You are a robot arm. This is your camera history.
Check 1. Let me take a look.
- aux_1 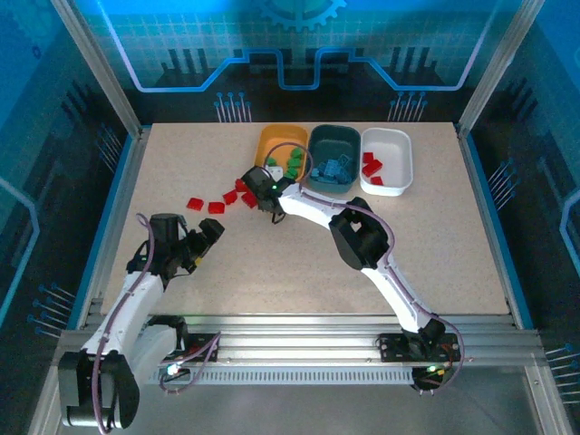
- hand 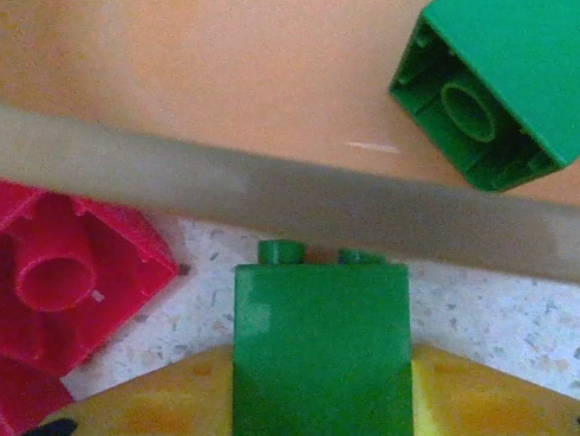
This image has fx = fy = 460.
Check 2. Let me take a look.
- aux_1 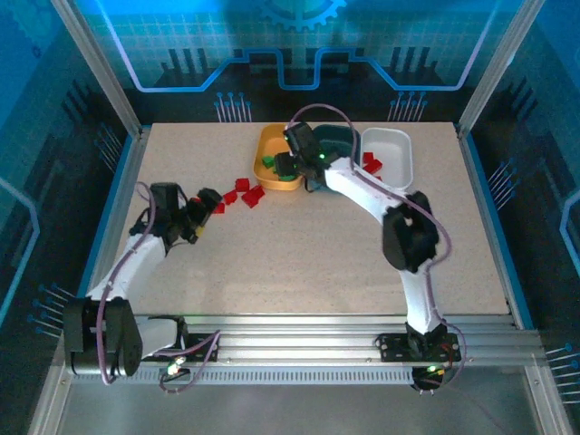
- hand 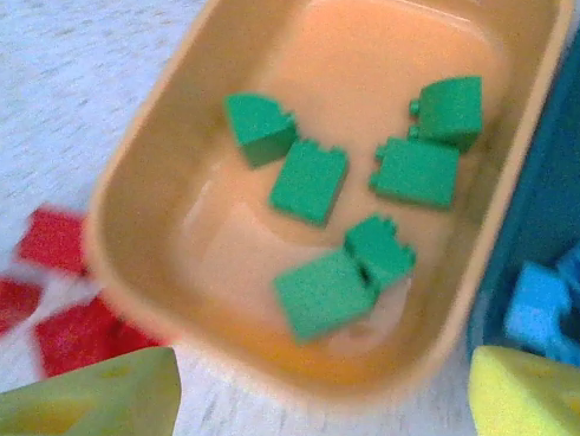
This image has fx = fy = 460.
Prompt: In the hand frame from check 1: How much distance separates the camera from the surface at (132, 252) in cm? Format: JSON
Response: {"result_cm": 9}

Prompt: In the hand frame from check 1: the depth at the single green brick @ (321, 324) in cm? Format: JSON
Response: {"result_cm": 8}

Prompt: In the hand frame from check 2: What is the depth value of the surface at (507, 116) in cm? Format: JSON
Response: {"result_cm": 22}

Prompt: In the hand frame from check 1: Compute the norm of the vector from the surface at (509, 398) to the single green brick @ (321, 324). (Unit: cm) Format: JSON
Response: {"result_cm": 3}

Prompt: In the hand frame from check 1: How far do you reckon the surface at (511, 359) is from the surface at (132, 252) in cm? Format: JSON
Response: {"result_cm": 8}

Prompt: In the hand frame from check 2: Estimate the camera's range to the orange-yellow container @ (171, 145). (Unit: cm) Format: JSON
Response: {"result_cm": 24}

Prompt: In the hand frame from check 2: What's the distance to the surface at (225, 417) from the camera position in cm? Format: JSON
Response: {"result_cm": 24}

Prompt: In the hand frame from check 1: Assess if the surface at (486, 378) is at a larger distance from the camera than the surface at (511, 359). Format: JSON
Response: {"result": false}

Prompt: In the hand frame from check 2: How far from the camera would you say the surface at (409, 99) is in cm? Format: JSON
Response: {"result_cm": 26}

